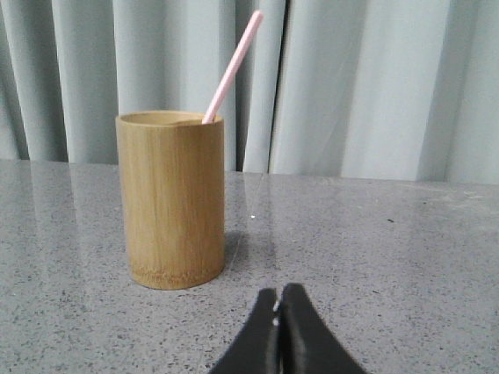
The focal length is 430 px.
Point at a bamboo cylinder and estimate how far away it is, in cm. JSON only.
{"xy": [170, 154], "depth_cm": 30.6}
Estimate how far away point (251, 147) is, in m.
0.699
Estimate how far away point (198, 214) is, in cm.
33.0
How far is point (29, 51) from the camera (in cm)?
66.1
